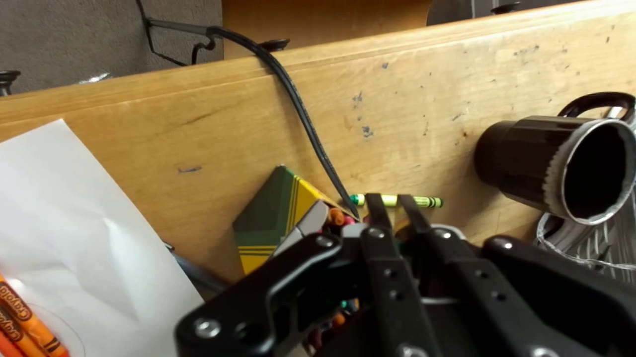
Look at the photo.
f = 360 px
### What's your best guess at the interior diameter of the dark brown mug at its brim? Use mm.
69 millimetres

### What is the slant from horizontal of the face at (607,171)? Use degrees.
89 degrees

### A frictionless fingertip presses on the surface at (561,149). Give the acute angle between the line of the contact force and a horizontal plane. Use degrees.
1 degree

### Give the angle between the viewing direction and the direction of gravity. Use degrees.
23 degrees

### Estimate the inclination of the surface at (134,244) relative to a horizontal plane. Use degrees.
18 degrees

